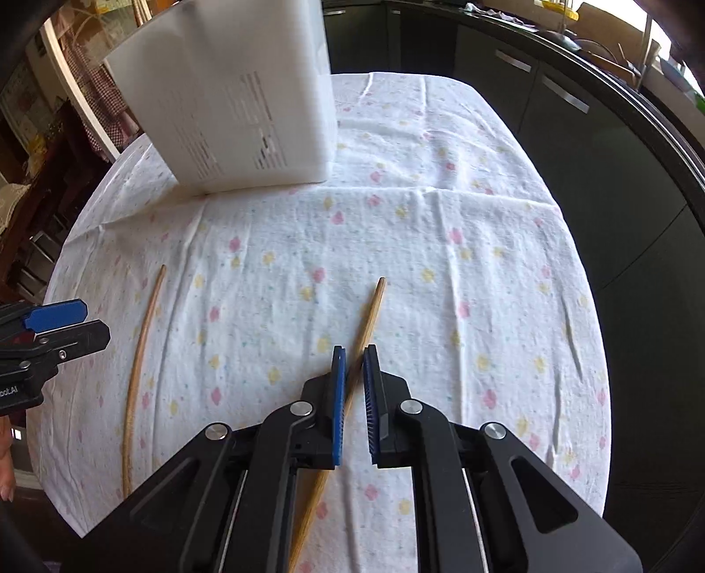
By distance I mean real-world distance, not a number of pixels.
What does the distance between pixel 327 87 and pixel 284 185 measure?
8.0 cm

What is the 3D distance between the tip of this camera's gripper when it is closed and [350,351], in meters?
0.009

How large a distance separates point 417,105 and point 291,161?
175 mm

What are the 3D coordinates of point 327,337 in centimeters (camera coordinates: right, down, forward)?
(-1.2, 2.4, 13.9)

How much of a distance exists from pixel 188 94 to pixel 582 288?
0.921 ft

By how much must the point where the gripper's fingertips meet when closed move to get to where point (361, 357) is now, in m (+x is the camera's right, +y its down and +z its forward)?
(0.004, -0.004, 0.003)

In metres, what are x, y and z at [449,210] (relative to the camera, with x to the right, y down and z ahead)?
(0.066, -0.054, 0.167)

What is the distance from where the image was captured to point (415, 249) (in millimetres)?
157

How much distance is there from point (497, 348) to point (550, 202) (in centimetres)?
13.5

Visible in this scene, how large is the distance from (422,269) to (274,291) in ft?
0.282

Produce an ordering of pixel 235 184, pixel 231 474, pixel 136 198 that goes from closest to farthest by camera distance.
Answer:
pixel 231 474
pixel 235 184
pixel 136 198

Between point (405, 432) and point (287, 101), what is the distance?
0.550ft

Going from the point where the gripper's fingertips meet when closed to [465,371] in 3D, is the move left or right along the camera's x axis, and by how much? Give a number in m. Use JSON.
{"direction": "right", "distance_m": 0.057}

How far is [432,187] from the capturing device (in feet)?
0.581

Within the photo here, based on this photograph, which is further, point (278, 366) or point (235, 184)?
point (235, 184)

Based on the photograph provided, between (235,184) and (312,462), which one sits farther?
(235,184)

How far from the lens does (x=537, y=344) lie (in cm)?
12.4

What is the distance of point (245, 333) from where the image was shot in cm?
14.4

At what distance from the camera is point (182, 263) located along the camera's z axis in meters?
0.171

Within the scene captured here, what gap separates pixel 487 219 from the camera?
0.532 ft

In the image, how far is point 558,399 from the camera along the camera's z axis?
108 mm

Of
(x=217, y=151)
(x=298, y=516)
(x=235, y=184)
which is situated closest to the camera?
(x=298, y=516)

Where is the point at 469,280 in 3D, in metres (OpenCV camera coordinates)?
(0.069, -0.006, 0.145)

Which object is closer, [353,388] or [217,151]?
[353,388]

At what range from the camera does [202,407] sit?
5.00 inches

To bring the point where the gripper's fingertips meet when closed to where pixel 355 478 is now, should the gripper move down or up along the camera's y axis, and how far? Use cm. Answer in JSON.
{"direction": "down", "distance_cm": 5.2}

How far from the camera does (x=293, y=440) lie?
6.5cm
